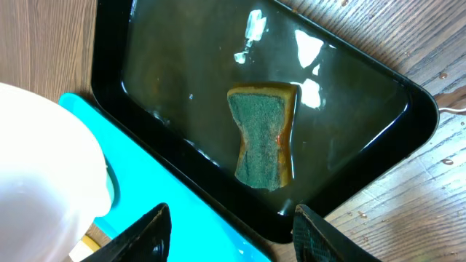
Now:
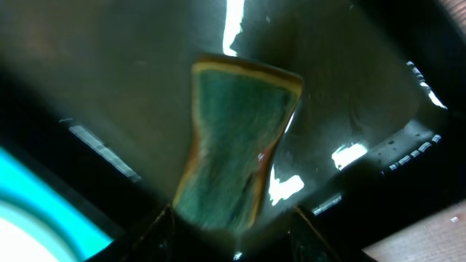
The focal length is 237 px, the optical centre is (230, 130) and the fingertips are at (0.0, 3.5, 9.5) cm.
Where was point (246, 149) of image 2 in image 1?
[263, 135]
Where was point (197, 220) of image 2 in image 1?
[247, 183]
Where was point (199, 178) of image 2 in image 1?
[245, 157]
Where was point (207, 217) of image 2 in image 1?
[252, 182]
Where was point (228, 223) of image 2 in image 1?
[266, 184]
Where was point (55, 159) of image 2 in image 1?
[173, 153]
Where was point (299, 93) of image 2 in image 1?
[289, 97]
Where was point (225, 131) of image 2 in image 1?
[249, 126]
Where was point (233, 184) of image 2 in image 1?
[260, 158]
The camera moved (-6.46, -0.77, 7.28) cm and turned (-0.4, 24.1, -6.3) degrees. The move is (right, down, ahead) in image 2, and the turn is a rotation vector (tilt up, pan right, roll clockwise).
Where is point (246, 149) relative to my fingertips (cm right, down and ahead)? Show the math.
Same point in image 1: (263, 135)
Lens distortion: small
With the camera's turn undone = (263, 135) rotated by (0.4, -24.1, 6.3) degrees = (161, 131)
Shift in x = 161 - 246 = -85 px
Pixels from centre = 161 - 230 = -69 px
Depth = (focal length * move right - pixels from centre * move ahead) / shift = (237 * (-6.46) - (-69) * 7.28) / (-85) = (-1531.02 - (-502.32)) / (-85) = -1028.7 / (-85) = 12.1 cm
Right of the camera = (x - centre x) * depth / focal length = (246 - 230) * 12.1 / 237 = 0.8 cm
Down from the camera = (y - centre y) * depth / focal length = (149 - 130) * 12.1 / 237 = 1.0 cm
Offset = (right, down, depth) - fingertips = (0.8, 1.0, 12.1) - (0.0, 3.5, 9.5) = (0.8, -2.5, 2.6) cm
Would closing now pinch that exact spot? no
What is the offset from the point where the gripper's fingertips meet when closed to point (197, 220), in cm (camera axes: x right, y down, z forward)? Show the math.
Same point in image 1: (247, 183)
Lens distortion: small
With the camera's turn undone = (247, 183) rotated by (0.4, -24.1, 6.3) degrees = (138, 181)
Shift in x = 138 - 197 = -59 px
Pixels from centre = 138 - 230 = -92 px
Depth = (focal length * move right - pixels from centre * move ahead) / shift = (237 * (-6.46) - (-92) * 7.28) / (-59) = (-1531.02 - (-669.76)) / (-59) = -861.26 / (-59) = 14.6 cm
Right of the camera = (x - centre x) * depth / focal length = (197 - 230) * 14.6 / 237 = -2.0 cm
Down from the camera = (y - centre y) * depth / focal length = (220 - 130) * 14.6 / 237 = 5.5 cm
Offset = (right, down, depth) - fingertips = (-2.0, 5.5, 14.6) - (0.0, 3.5, 9.5) = (-2.0, 2.0, 5.1) cm
Would closing now pinch that exact spot? no
